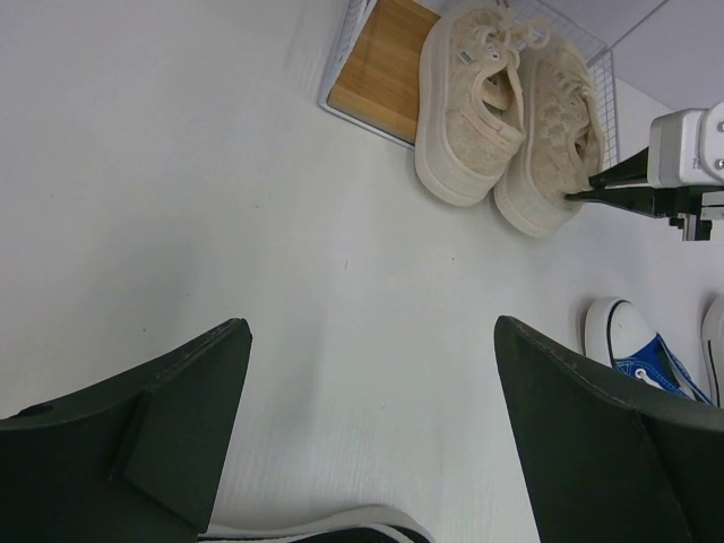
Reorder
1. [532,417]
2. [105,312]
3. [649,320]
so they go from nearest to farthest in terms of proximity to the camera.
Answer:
[532,417]
[105,312]
[649,320]

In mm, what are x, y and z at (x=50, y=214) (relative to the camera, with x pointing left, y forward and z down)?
(212, 292, -39)

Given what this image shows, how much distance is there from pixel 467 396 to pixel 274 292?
7.30 inches

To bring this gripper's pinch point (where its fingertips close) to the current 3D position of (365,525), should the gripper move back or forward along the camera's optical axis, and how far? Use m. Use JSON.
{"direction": "forward", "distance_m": 0.121}

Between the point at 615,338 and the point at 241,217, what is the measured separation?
1.190ft

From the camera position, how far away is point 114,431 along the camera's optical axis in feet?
0.240

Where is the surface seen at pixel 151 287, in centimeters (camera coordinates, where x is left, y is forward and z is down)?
(14.9, 30.3, 1.1)

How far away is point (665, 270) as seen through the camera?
55.1 centimetres

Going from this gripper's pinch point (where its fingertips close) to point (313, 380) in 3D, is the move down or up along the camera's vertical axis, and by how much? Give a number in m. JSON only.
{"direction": "down", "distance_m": 0.061}

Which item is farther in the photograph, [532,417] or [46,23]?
[46,23]

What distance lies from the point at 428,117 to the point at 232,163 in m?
0.187

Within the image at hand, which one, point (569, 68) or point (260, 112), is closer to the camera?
point (260, 112)

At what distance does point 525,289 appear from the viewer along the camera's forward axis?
0.444 metres

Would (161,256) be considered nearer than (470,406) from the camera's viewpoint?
Yes

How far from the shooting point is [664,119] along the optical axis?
245 mm

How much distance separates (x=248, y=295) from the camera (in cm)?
32.9

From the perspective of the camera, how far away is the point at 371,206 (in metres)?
0.399

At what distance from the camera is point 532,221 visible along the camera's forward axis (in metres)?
0.428

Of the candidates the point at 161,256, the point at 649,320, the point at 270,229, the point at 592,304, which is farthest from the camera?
the point at 649,320

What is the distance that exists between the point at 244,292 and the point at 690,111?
29.8 centimetres

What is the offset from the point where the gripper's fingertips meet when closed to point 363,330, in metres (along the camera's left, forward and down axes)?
(0.004, 0.208, 0.028)

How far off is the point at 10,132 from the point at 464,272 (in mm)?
368

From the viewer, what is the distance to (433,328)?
385 millimetres

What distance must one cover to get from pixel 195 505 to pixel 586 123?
45.1 cm

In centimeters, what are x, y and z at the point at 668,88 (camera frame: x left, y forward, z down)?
(-45.7, 66.5, -27.9)

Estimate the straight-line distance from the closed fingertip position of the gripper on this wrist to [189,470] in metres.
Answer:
0.069

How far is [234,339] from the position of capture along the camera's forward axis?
13.3 cm
